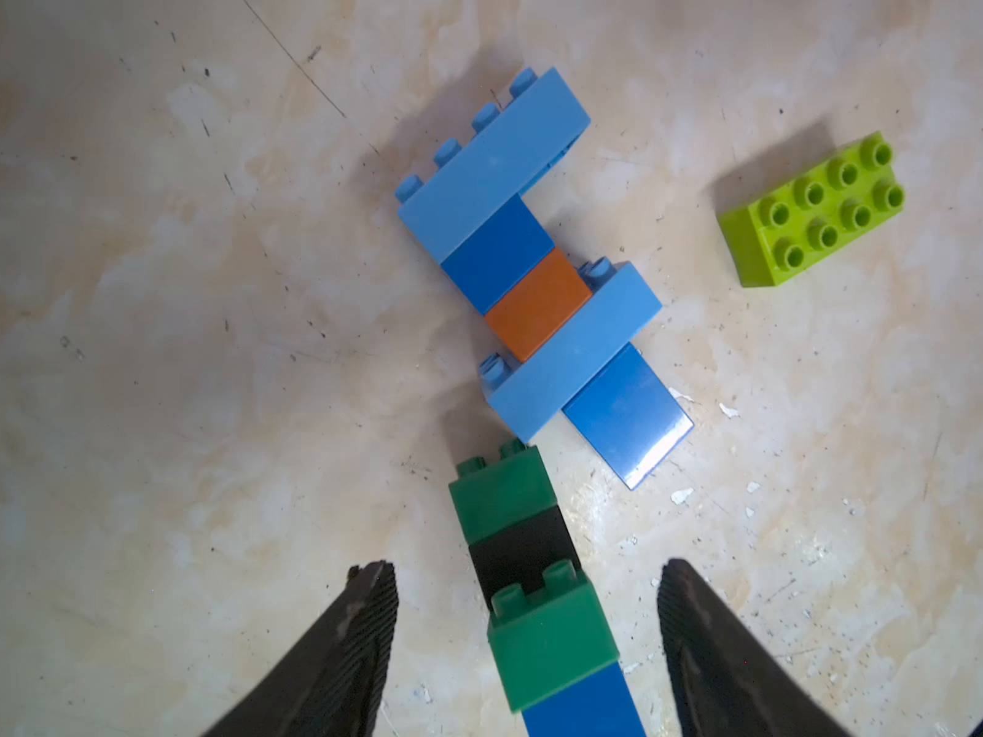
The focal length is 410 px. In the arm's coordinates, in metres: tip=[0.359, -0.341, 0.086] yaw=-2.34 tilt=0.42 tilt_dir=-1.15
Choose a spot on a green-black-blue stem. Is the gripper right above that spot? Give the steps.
Green-black-blue stem: at (550, 631)
Going straight down, the gripper lands at: (503, 515)
Offset right in the picture ≈ 0.010 m
Offset up in the picture ≈ -0.021 m
Picture right, in the arm's axes = (cos(yaw), sin(yaw)) = (cos(-2.34), sin(-2.34)) = (-0.696, -0.718)
Picture up, in the arm's axes = (-sin(yaw), cos(yaw)) = (0.718, -0.696)
Move = offset right × picture right + offset up × picture up = 0.010 × (-0.696, -0.718) + (-0.021) × (0.718, -0.696) = (-0.022, 0.007) m
Goal = tip + move = (0.359, -0.341) + (-0.022, 0.007) = (0.337, -0.334) m
Distance to move = √((-0.022)² + 0.007²) = 0.023 m
Lined up (within 0.02 m)? 0.023 ≥ 0.02, so no
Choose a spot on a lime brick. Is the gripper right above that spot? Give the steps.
Lime brick: at (815, 206)
Going straight down, the gripper lands at: (503, 515)
Offset right in the picture ≈ 0.120 m
Offset up in the picture ≈ 0.098 m
Picture right, in the arm's axes = (cos(yaw), sin(yaw)) = (cos(-2.34), sin(-2.34)) = (-0.696, -0.718)
Picture up, in the arm's axes = (-sin(yaw), cos(yaw)) = (0.718, -0.696)
Move = offset right × picture right + offset up × picture up = 0.120 × (-0.696, -0.718) + 0.098 × (0.718, -0.696) = (-0.013, -0.154) m
Goal = tip + move = (0.359, -0.341) + (-0.013, -0.154) = (0.346, -0.495) m
Distance to move = √((-0.013)² + (-0.154)²) = 0.155 m
Lined up (within 0.02 m)? 0.155 ≥ 0.02, so no
